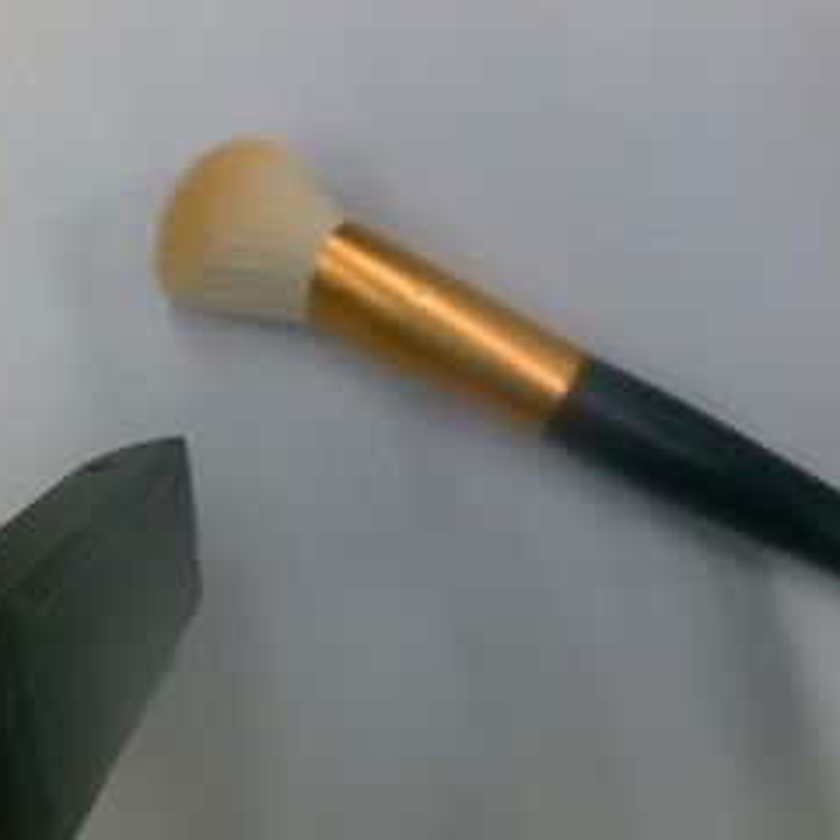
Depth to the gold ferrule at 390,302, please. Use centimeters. 12 cm
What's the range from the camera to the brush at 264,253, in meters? 0.12 m
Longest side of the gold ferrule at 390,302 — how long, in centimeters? 5 cm
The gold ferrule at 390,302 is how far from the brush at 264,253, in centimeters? 2 cm
